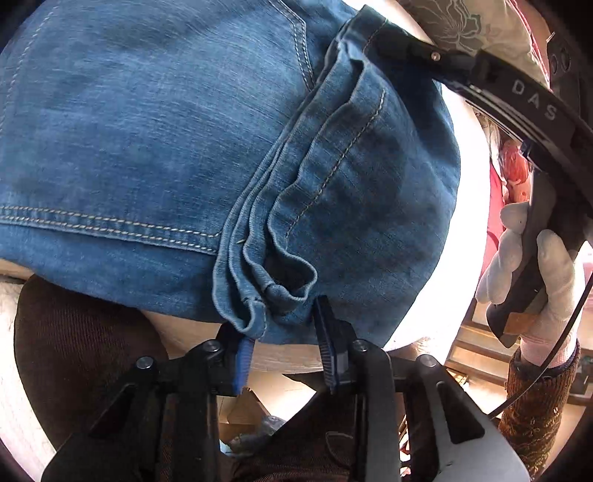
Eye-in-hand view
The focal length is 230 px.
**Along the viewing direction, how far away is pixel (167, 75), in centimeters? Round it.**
7 centimeters.

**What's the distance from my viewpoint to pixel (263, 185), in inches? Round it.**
4 inches.

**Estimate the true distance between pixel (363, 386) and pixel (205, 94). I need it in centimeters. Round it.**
12 centimeters.

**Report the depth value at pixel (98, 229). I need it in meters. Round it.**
0.07 meters.

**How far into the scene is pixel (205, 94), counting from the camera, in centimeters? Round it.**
8 centimeters.

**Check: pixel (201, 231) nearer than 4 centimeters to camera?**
No.

